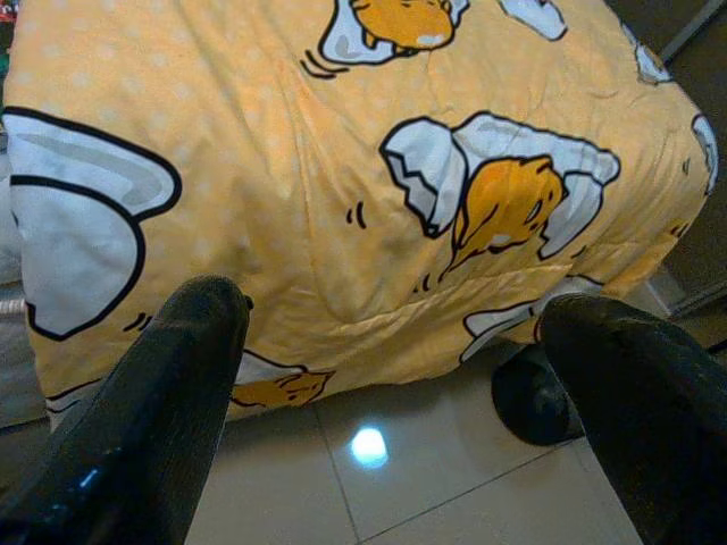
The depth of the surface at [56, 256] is 30 centimetres.
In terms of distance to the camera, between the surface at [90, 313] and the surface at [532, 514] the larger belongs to the surface at [532, 514].
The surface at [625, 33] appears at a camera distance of 71 centimetres.
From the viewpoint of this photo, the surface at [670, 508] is 7 centimetres away.
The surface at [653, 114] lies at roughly 61 centimetres from the camera.
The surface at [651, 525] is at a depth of 7 centimetres.
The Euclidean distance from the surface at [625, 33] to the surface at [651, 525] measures 84 centimetres.
